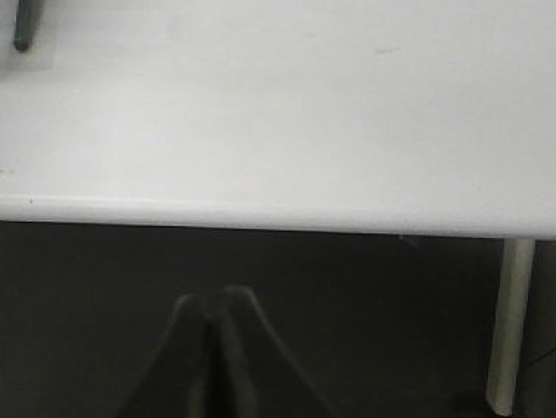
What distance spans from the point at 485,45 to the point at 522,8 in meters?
0.04

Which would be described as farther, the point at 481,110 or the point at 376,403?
the point at 376,403

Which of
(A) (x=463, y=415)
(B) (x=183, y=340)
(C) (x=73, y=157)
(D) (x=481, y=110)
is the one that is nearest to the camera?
(B) (x=183, y=340)

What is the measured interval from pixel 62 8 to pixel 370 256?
2.771 feet

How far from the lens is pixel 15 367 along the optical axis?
3.672ft

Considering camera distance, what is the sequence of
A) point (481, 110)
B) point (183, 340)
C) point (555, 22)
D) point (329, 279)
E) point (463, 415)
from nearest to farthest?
1. point (183, 340)
2. point (481, 110)
3. point (555, 22)
4. point (463, 415)
5. point (329, 279)

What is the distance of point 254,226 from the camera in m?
0.43

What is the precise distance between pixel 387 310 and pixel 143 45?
825mm

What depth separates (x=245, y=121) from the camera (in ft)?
1.49

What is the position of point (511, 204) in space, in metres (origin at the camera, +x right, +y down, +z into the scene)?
(0.137, -0.003, 0.448)

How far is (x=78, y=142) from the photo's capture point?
17.18 inches

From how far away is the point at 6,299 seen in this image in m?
1.16

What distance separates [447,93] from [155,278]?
2.615 feet

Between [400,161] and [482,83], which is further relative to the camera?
[482,83]

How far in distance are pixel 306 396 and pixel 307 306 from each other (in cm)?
112.1

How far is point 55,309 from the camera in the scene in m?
1.16

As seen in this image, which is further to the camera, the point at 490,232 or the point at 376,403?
the point at 376,403

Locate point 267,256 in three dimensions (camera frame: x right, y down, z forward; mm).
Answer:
(-18, 78, 1221)

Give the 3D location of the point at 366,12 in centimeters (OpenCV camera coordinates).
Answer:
(6.1, -13.5, 50.0)

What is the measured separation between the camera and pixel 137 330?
1.16 meters

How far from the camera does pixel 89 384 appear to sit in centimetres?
112.2

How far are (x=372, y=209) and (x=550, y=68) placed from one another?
16.3cm

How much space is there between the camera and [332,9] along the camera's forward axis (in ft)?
1.64
